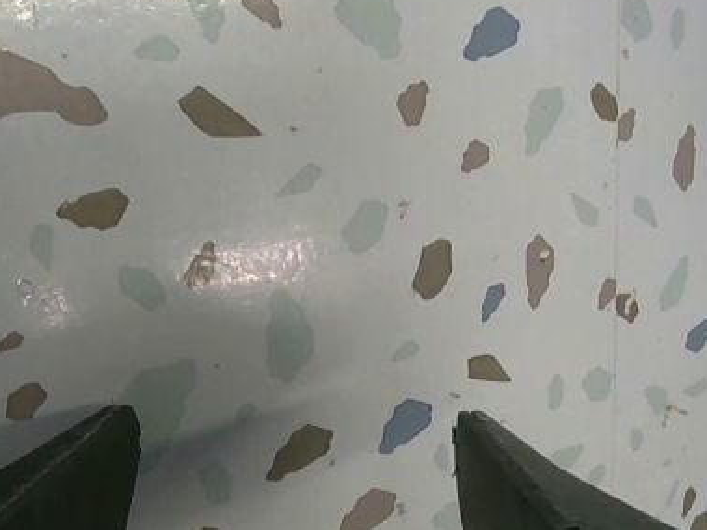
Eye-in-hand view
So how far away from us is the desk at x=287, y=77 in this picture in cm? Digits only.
15.7
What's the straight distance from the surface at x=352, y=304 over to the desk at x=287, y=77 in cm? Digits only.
5.5
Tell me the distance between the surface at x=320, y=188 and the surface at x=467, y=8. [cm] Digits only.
5.9
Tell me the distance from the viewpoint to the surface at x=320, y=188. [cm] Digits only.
16.6
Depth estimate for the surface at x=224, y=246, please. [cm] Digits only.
15.5
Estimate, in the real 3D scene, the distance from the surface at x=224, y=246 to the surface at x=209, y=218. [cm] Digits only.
0.7
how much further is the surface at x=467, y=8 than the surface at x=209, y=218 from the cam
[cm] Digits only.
2.9
